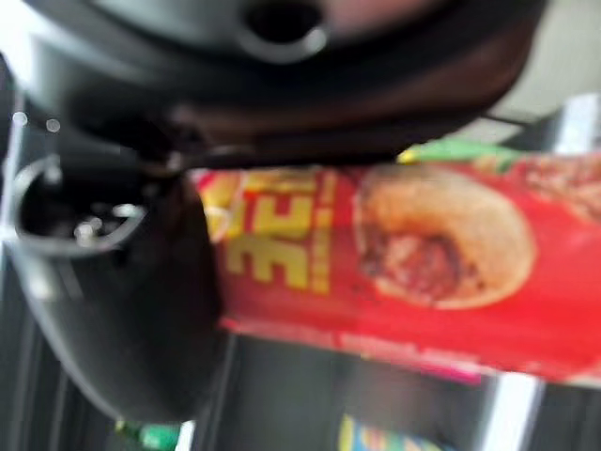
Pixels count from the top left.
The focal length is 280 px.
**Now determine: the point at (373, 209) or the point at (93, 244), which is farther from the camera? Reply in plain English.**
In terms of distance to the camera, between the point at (373, 209) and the point at (93, 244) the larger belongs to the point at (373, 209).

**Range to the point at (50, 298)? Roughly is fine. Reply in plain English.**
Relative to the camera, the point at (50, 298) sits at a depth of 61mm.

**How long would a straight line from the point at (573, 329) to the point at (50, 298) be? Roughly is fine. Reply in plain English.**
The point at (573, 329) and the point at (50, 298) sit about 117mm from each other.

**What distance is the point at (573, 329) from the camera at? Roughly is fine. Reply in plain English.**
The estimated depth of the point at (573, 329) from the camera is 65mm.

**How far off is the point at (215, 247) from the point at (93, 244)? Roughly is fine. Reply in plain English.**
The point at (215, 247) lies at a distance from the point at (93, 244) of about 28mm.

**So how far away from us is the point at (223, 227) in this picture? Roughly is fine. Reply in plain English.**
Relative to the camera, the point at (223, 227) sits at a depth of 79mm.

**What's the range from the camera to the point at (525, 298)? Roughly is fine. Reply in plain English.**
The point at (525, 298) sits 67mm from the camera.

**Tell me how far into the scene the point at (215, 247) sits, measured from the camera. Roughly is fine. Reply in plain English.**
The camera depth at the point at (215, 247) is 77mm.

